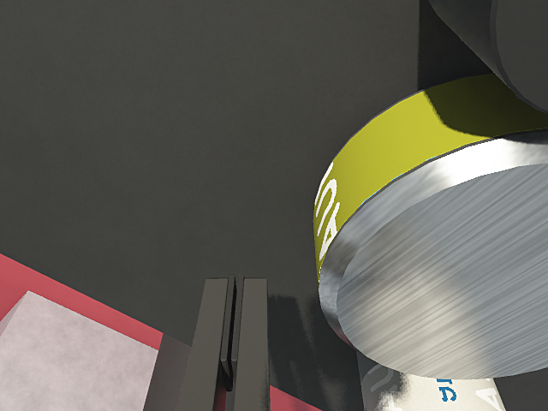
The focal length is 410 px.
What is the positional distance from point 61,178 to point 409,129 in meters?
0.098

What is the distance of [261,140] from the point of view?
112 mm

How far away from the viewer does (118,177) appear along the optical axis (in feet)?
0.398

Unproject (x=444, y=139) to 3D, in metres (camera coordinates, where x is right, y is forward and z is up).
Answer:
(0.033, 0.081, 0.013)

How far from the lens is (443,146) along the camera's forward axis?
8.0cm

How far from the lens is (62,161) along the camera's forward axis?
0.118 m

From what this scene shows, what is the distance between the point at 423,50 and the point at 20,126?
0.344 feet

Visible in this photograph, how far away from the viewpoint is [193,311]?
0.531 ft

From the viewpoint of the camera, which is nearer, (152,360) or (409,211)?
(409,211)

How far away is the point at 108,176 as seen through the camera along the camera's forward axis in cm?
12.1

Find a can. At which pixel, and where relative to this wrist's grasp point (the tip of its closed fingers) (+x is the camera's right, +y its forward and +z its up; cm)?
[440,234], offset (4.3, -1.5, 1.5)

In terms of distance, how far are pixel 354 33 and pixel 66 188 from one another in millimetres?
93

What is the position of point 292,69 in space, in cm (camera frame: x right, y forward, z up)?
(0.4, 9.9, 3.3)

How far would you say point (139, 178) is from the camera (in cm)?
12.1

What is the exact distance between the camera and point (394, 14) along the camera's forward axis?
0.298 ft

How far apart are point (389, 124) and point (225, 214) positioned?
0.190 feet

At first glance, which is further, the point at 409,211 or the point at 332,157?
the point at 332,157

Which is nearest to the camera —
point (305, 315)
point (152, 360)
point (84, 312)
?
point (305, 315)
